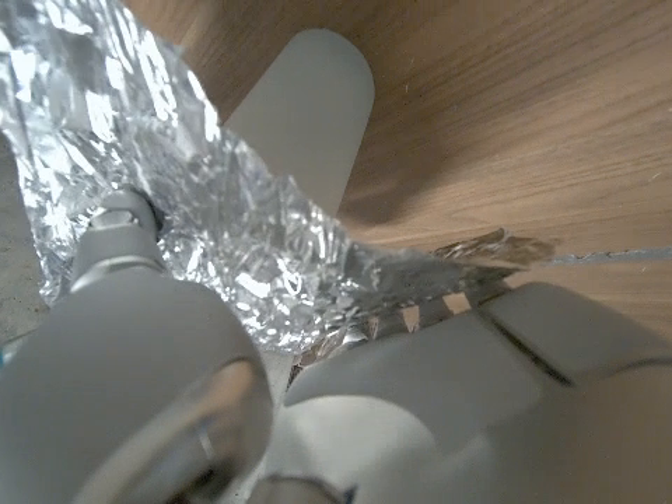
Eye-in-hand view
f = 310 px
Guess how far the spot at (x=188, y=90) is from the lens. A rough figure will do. 0.10 m.
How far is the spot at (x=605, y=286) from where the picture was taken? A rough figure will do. 0.34 m.
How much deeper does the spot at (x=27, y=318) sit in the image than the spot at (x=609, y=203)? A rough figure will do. 0.40 m.
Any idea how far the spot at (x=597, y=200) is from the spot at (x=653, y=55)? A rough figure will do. 0.11 m.
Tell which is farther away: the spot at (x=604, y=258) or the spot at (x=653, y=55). The spot at (x=604, y=258).
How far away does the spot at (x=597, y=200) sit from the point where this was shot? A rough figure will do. 0.25 m.
